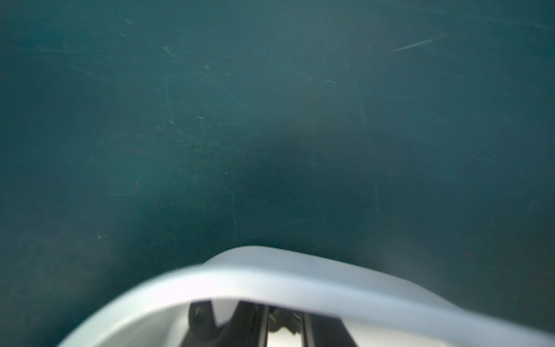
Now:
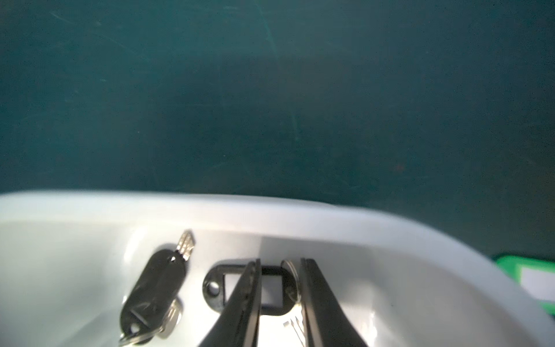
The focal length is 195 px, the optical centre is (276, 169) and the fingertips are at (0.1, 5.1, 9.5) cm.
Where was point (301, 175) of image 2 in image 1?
[378, 245]
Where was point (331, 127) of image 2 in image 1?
[410, 205]
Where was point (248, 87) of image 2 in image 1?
[338, 153]
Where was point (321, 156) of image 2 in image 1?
[398, 231]
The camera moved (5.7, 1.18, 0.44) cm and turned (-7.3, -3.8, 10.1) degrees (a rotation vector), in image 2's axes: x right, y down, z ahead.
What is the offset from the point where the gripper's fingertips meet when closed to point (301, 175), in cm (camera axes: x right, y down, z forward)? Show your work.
Match in image 1: (378, 245)
Lens distortion: small
With the camera's turn undone = (378, 245) rotated by (7.3, 3.8, -10.1) degrees = (401, 200)
Shift in x = 401 − 301 = 100 px
Pixels from centre = 401 − 276 = 125 px
Depth = (focal length × move right − pixels from centre × move ahead) ÷ shift = (195 × 5.7 − 125 × 0.44) ÷ 100 = (1111.5 − 55) ÷ 100 = 1056.5 ÷ 100 = 10.6 cm
Right of the camera = (x − centre x) × depth ÷ focal length = (301 − 276) × 10.6 ÷ 195 = 1.4 cm
Down from the camera = (y − centre y) × depth ÷ focal length = (175 − 169) × 10.6 ÷ 195 = 0.3 cm
From the fingertips = (right, down, depth) − fingertips = (1.4, 0.3, 10.6) − (0.1, 5.1, 9.5) = (1.3, -4.8, 1.1) cm
Between the fingers? no
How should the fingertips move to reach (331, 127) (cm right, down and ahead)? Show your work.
Match in image 1: (410, 205)
Lens distortion: small
With the camera's turn undone = (410, 205) rotated by (7.3, 3.8, -10.1) degrees = (431, 155)
Shift in x = 431 − 331 = 100 px
Pixels from centre = 431 − 276 = 155 px
Depth = (focal length × move right − pixels from centre × move ahead) ÷ shift = (195 × 5.7 − 155 × 0.44) ÷ 100 = (1111.5 − 68.2) ÷ 100 = 1043.3 ÷ 100 = 10.4 cm
Right of the camera ≈ 3.0 cm
Down from the camera ≈ -2.1 cm
From the fingertips = (right, down, depth) − fingertips = (3.0, -2.1, 10.4) − (0.1, 5.1, 9.5) = (2.9, -7.2, 0.9) cm
Between the fingers? no
